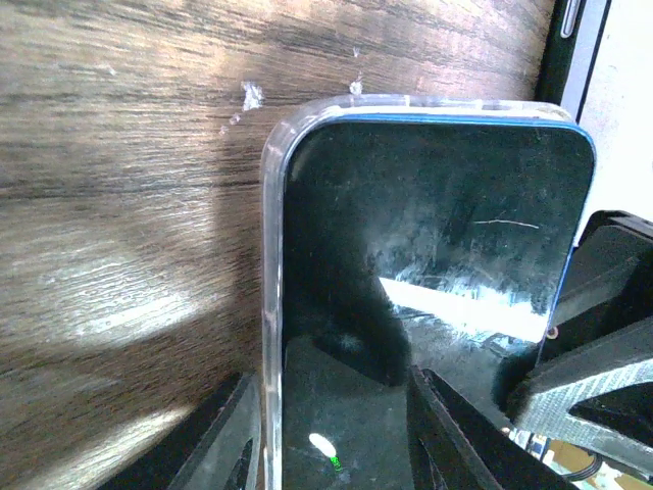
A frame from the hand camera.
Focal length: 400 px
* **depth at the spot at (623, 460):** 12.0 cm.
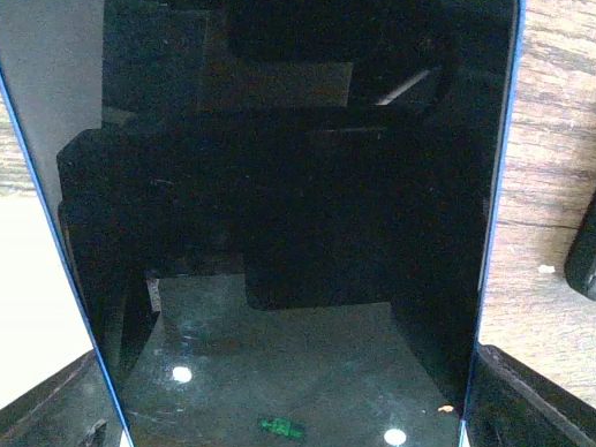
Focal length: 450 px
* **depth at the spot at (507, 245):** 17.9 cm.
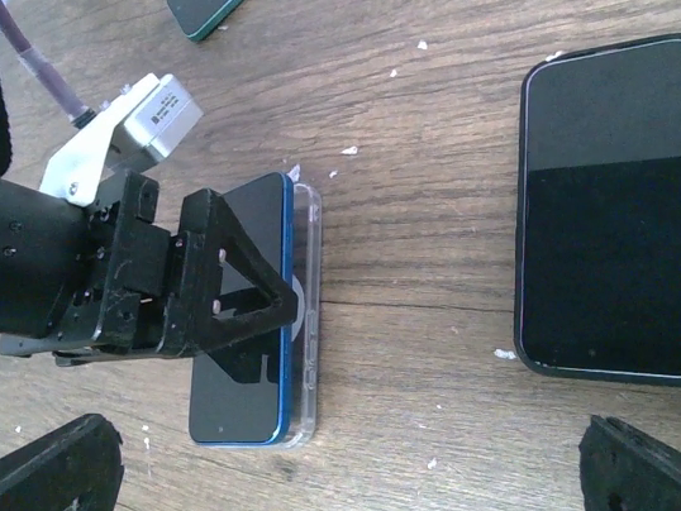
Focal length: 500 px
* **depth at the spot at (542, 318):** 20.7 cm.
